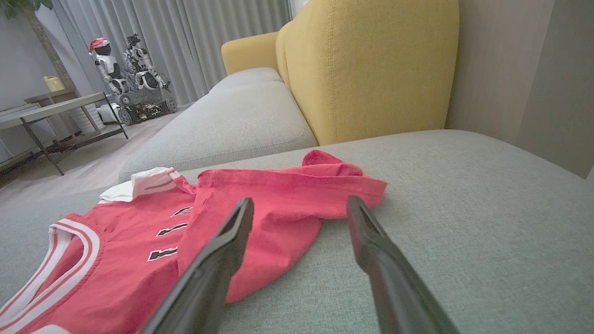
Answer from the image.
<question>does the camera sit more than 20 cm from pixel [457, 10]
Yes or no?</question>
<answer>yes</answer>
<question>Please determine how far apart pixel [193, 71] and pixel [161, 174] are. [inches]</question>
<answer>approx 143.8 in</answer>
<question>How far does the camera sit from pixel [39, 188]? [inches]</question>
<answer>60.3 in, roughly.</answer>
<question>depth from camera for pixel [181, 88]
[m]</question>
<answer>3.496 m or so.</answer>
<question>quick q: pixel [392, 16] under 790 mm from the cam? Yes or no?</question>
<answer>yes</answer>
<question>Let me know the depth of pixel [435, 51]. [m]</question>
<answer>Close to 0.491 m.</answer>
